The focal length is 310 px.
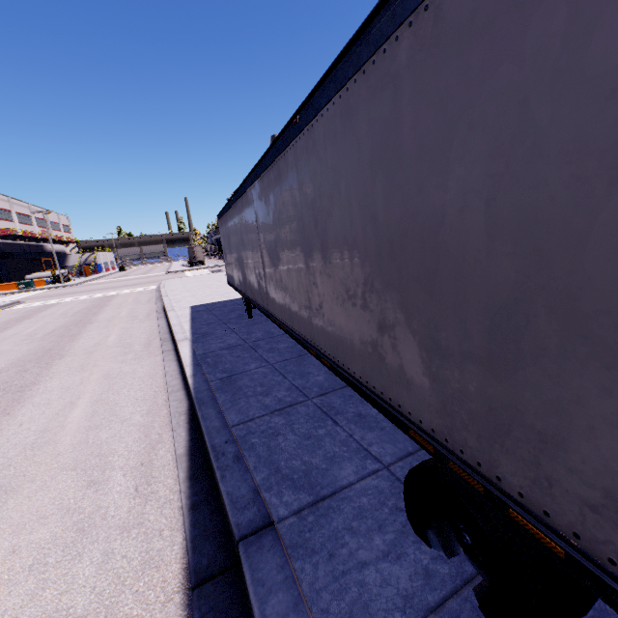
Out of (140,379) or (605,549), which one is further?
(140,379)

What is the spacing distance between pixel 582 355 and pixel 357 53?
224 centimetres

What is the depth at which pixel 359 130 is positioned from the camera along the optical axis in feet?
7.43

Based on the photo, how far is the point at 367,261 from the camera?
8.14ft

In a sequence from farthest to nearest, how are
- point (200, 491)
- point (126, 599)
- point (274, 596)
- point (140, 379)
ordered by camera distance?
point (140, 379) > point (200, 491) > point (126, 599) > point (274, 596)

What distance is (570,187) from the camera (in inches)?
43.8

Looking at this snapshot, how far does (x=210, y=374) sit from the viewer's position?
20.3ft

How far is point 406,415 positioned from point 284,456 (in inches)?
72.0

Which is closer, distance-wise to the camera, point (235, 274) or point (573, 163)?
point (573, 163)

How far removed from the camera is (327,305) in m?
3.41

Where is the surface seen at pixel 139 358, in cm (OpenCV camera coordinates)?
(-463, 136, 845)

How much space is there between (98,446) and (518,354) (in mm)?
5522

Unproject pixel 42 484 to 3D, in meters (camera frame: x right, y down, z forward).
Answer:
(-3.41, 2.24, 3.95)

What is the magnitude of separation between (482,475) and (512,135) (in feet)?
5.63

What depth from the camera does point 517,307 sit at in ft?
4.53

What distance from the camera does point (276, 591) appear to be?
7.14ft

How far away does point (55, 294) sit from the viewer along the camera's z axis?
30.8 meters

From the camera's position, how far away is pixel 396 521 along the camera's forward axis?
262 centimetres

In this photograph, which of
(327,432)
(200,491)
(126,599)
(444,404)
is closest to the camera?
(444,404)

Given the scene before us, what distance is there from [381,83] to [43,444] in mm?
6487

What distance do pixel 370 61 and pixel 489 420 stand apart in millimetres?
2305

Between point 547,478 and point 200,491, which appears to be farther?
point 200,491

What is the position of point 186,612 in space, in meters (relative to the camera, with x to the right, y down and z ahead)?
(-0.94, 2.32, 2.37)
